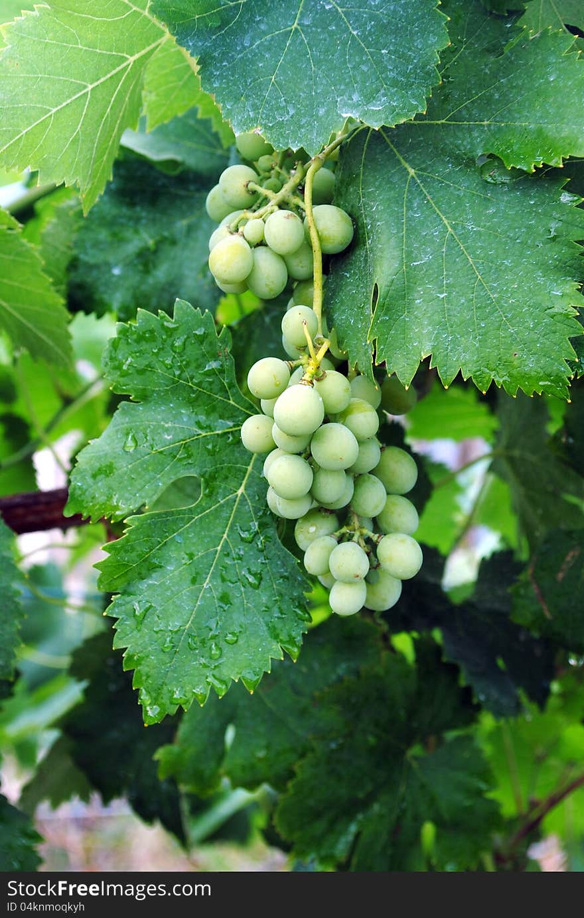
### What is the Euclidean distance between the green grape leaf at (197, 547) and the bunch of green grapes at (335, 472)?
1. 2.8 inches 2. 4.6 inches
1. 2.8 inches

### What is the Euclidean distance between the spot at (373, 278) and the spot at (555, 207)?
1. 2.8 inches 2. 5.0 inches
1. 2.8 inches

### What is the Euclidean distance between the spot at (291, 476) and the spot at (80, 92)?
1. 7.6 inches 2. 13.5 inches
1. 7.6 inches

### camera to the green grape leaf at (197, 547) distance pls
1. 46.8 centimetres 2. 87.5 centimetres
1. 46.8 centimetres

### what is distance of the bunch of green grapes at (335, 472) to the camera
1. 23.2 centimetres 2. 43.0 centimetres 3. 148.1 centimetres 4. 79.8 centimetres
2. 43.0 centimetres

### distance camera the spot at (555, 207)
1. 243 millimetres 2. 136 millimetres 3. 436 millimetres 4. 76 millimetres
3. 436 millimetres

